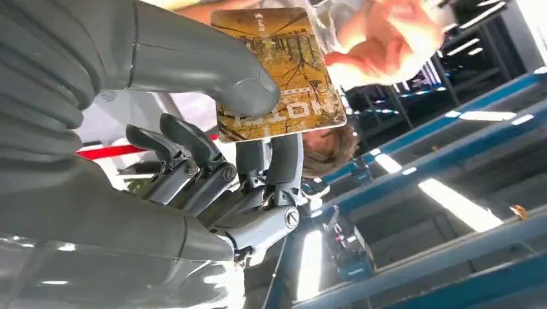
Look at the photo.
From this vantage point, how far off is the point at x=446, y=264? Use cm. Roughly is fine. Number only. 207
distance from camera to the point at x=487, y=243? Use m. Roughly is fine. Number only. 2.02
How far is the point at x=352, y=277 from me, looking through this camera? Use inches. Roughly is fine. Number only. 84
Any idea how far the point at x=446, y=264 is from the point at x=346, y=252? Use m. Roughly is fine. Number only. 0.73
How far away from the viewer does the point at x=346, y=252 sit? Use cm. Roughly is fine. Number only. 217
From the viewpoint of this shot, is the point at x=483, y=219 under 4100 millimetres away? yes
